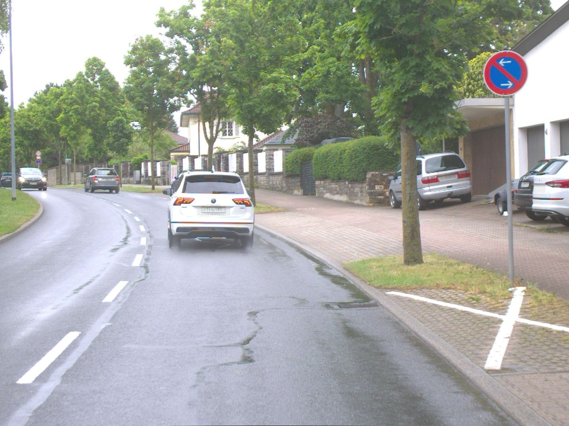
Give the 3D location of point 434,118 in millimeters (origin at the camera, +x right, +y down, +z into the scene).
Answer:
(2324, -1449, 18877)

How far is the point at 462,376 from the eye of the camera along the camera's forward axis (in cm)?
964

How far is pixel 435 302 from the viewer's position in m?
14.3

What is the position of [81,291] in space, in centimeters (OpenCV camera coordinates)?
(-260, 100, 1563)

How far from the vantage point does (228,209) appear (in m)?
25.0

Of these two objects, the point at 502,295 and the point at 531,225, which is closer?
the point at 502,295

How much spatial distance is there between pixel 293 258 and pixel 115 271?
437cm

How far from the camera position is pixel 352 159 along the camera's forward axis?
160 ft

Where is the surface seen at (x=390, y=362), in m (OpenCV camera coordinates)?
(0.89, 1.25, 10.24)

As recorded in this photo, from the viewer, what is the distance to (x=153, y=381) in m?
9.09

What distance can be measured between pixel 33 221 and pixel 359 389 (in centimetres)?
2491

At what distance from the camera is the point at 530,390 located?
28.2ft

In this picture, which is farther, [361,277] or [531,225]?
[531,225]

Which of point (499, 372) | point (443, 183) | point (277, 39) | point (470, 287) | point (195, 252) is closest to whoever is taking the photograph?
point (499, 372)

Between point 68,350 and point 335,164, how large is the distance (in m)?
41.2

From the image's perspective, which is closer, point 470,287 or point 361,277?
point 470,287

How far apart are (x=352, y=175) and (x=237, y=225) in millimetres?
24879

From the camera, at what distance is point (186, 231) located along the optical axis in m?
25.2

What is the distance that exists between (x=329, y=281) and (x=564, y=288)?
388cm

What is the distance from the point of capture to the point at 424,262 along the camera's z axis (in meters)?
18.8

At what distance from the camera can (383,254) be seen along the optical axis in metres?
20.9

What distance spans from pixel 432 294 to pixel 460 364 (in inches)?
202

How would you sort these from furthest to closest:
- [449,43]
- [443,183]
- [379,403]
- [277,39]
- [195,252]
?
[277,39], [443,183], [195,252], [449,43], [379,403]
